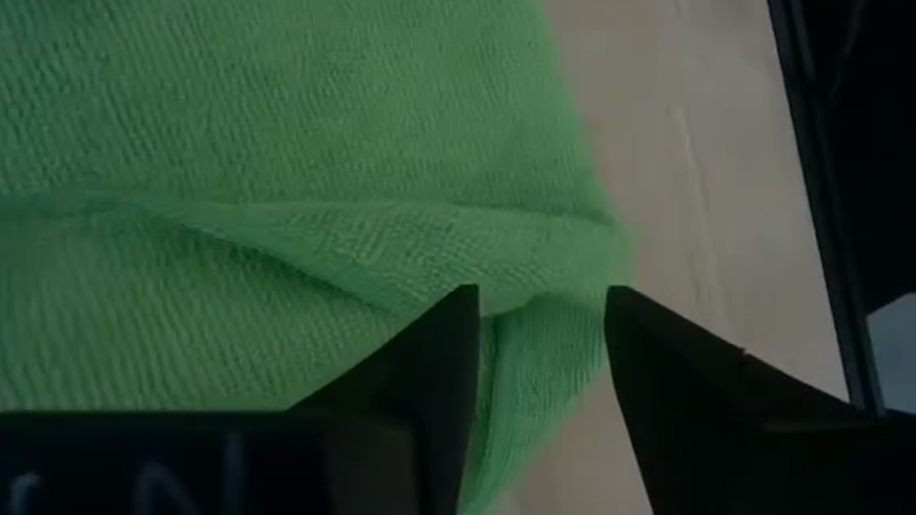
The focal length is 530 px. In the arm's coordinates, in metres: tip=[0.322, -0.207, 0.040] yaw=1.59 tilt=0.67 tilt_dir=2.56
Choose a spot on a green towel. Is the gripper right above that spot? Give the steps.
Green towel: at (540, 288)
Spot straight below the gripper: (471, 319)
Gap right in the image ~ 0.015 m
Gap up in the image ~ 0.008 m
Image right, in the arm's axes = (cos(yaw), sin(yaw)) = (cos(1.59), sin(1.59)) = (-0.019, 1.000)
Image up, in the arm's axes = (-sin(yaw), cos(yaw)) = (-1.000, -0.019)
Move = gap right * image right + gap up * image up = 0.015 * (-0.019, 1.000) + 0.008 * (-1.000, -0.019) = (-0.008, 0.015) m
Goal = tip + move = (0.322, -0.207) + (-0.008, 0.015) = (0.314, -0.192) m
Length of the move = sqrt((-0.008)**2 + 0.015**2) = 0.017 m
Lined up (within 0.02 m)? 0.017 < 0.02, so yes
